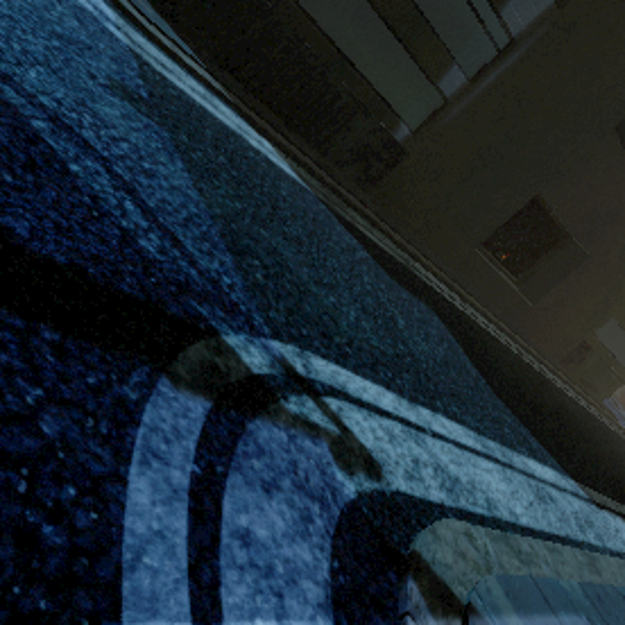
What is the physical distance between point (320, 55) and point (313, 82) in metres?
0.32

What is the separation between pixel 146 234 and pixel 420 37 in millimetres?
6331

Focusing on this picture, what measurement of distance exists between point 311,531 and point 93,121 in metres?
2.09

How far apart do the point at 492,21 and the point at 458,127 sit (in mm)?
1561

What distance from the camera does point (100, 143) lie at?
10.6 feet

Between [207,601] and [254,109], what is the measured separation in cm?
600

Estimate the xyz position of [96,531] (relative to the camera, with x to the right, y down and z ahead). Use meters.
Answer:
(-0.45, 0.44, 1.65)

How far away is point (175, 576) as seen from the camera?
5.76 feet

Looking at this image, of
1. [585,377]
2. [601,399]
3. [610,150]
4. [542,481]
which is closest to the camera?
[542,481]

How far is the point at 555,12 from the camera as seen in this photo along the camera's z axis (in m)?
8.76

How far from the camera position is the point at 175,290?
279 cm

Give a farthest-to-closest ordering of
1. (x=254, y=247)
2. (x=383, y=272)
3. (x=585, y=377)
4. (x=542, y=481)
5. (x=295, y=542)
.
(x=585, y=377) → (x=383, y=272) → (x=542, y=481) → (x=254, y=247) → (x=295, y=542)

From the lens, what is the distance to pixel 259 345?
10.1ft

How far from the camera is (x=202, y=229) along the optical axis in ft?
11.5

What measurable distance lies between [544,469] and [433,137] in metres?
4.98

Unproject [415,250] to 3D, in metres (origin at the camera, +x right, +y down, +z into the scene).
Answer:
(1.45, -0.91, 9.93)

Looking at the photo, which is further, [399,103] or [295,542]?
[399,103]

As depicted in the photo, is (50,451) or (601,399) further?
(601,399)

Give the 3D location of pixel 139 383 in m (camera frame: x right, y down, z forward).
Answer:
(-0.48, 0.18, 2.16)

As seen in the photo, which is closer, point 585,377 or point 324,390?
point 324,390

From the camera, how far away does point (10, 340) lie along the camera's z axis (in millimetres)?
1839

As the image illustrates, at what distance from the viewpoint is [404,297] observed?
21.8ft

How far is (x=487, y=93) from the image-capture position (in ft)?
30.7
